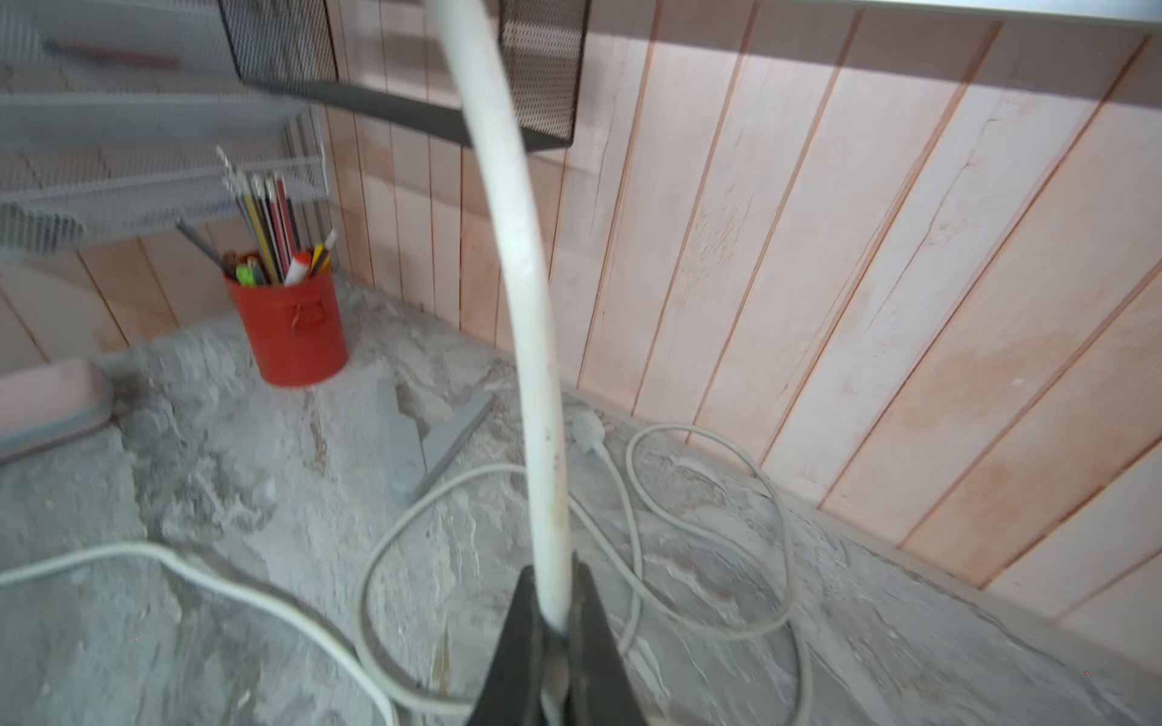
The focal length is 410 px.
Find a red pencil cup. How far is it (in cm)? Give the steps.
Pixel: (292, 321)
Edge pixels: (280, 285), (301, 386)
Size in the image = √((301 - 280)² + (386 - 285)²) = 103 px
True size ≈ 10.8 cm
Depth = focal length · true size / size in the image = 410 · 10.8 / 103 = 43.0 cm
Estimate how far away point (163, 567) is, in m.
0.292
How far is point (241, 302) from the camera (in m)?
0.389
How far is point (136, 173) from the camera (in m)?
0.416
